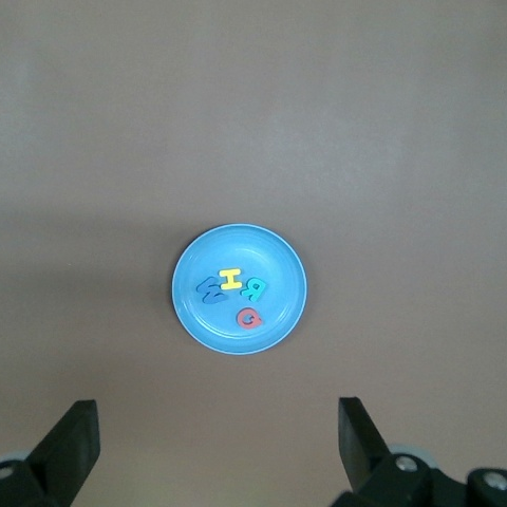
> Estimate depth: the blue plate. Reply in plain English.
0.610 metres, roughly.
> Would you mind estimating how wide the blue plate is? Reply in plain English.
0.197 metres
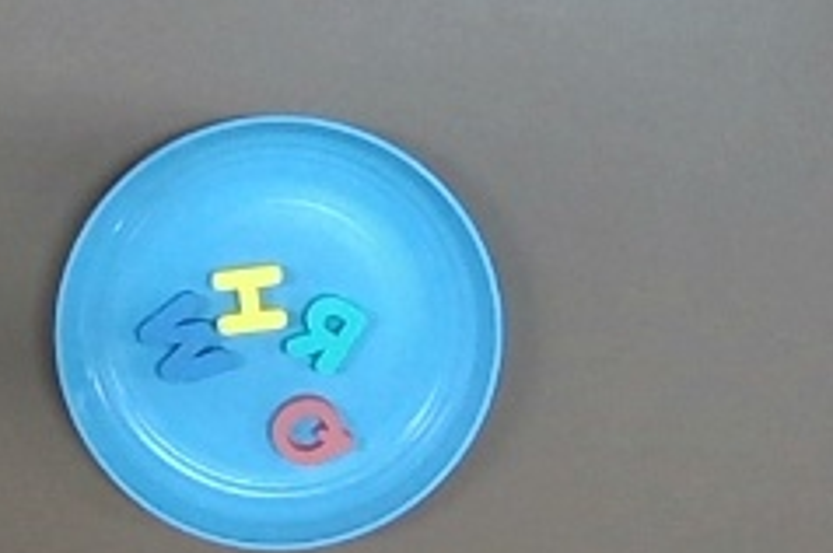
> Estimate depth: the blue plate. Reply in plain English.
0.610 metres, roughly.
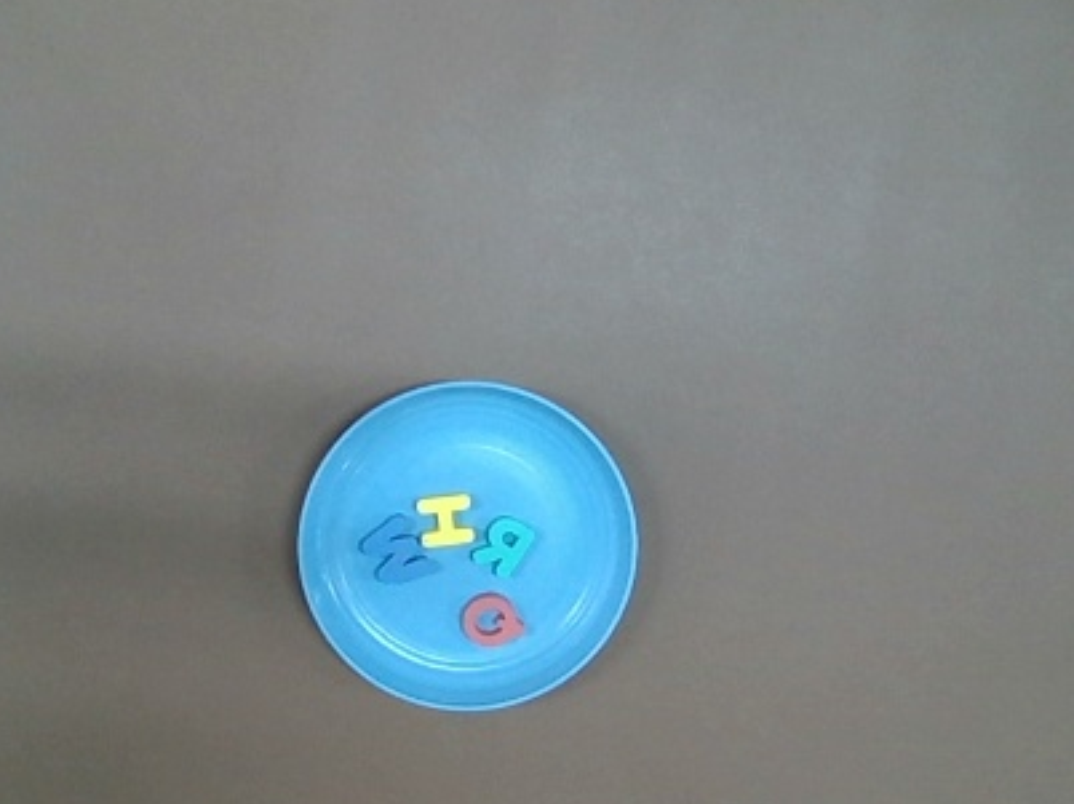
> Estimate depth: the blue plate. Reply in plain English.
0.613 metres, roughly.
